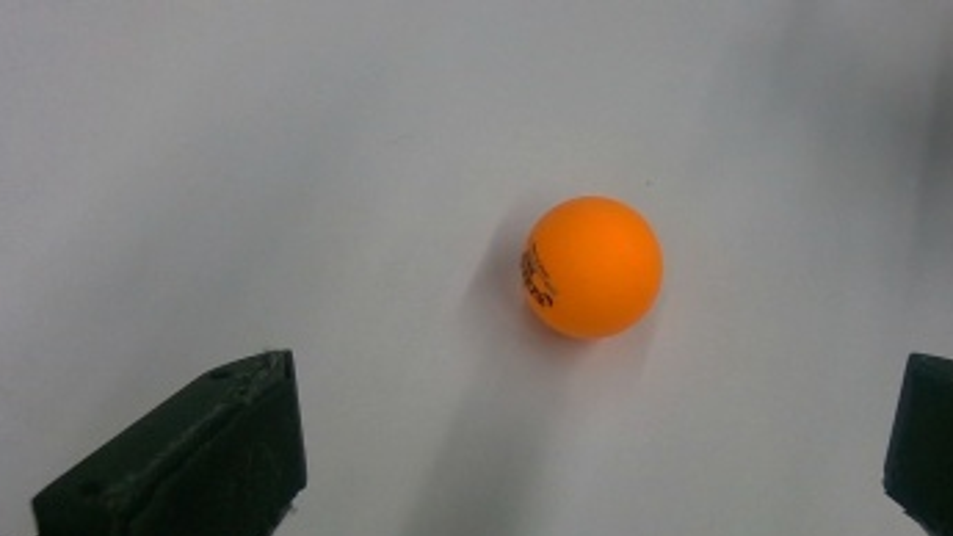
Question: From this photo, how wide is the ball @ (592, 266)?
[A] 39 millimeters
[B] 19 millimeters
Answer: A

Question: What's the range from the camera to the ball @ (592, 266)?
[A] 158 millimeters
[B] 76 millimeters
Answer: A

